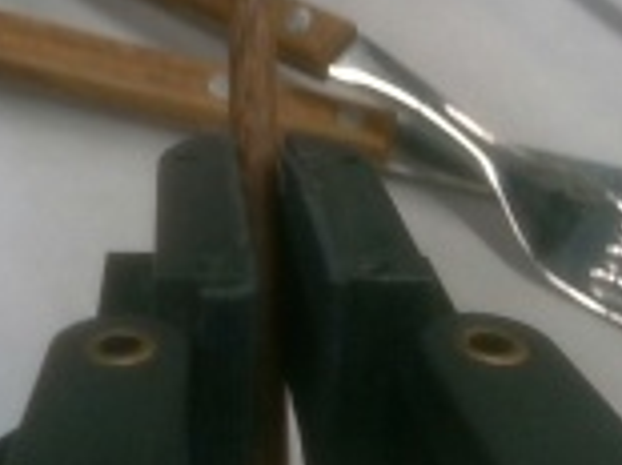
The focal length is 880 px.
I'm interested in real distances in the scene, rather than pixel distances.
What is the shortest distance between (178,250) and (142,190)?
0.356 ft

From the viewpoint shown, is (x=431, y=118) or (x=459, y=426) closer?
(x=459, y=426)

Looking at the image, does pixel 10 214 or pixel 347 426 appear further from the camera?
pixel 10 214

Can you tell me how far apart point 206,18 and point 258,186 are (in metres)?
0.111

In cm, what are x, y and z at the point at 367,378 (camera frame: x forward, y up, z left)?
(7.2, -1.1, -0.4)

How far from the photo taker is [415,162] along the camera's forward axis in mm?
184

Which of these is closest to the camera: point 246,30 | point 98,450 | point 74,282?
point 98,450

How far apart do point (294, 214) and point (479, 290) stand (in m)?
0.098

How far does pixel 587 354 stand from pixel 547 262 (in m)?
0.019

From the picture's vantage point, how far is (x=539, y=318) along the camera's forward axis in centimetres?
17.4

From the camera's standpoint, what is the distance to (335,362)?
0.236ft

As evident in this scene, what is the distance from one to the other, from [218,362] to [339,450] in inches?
0.52

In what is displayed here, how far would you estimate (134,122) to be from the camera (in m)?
0.187

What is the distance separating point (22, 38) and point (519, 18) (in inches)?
4.71

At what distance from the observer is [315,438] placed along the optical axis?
0.251 feet

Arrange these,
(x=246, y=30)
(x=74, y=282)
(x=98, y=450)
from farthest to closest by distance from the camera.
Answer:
(x=74, y=282) → (x=246, y=30) → (x=98, y=450)

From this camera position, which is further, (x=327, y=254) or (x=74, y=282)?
(x=74, y=282)

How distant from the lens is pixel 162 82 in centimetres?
17.8

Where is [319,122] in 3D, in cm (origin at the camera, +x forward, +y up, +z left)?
(18.1, 2.3, -0.1)

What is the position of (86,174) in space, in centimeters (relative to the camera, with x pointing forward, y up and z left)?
(17.9, 1.2, 4.7)

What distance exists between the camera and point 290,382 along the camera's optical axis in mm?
83

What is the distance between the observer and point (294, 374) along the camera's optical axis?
8.2cm

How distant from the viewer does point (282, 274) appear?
3.39 inches
